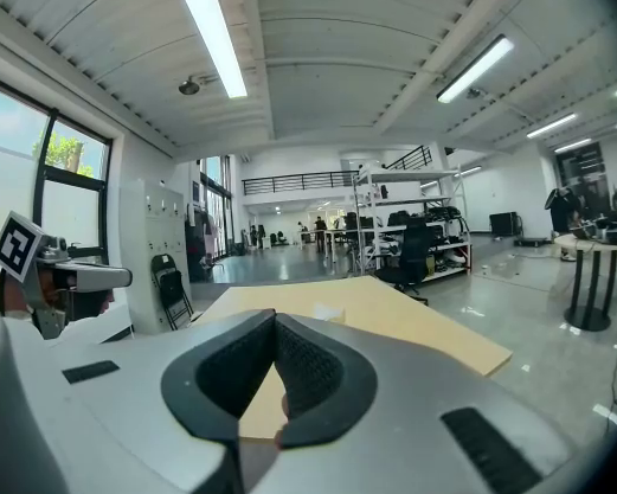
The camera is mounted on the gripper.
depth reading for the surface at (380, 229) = 2.47 meters
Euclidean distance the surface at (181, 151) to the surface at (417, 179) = 4.25 meters
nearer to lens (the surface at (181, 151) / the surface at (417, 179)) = the surface at (181, 151)
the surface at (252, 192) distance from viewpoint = 4.60 meters
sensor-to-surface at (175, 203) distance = 2.03 meters
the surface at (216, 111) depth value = 1.77 meters
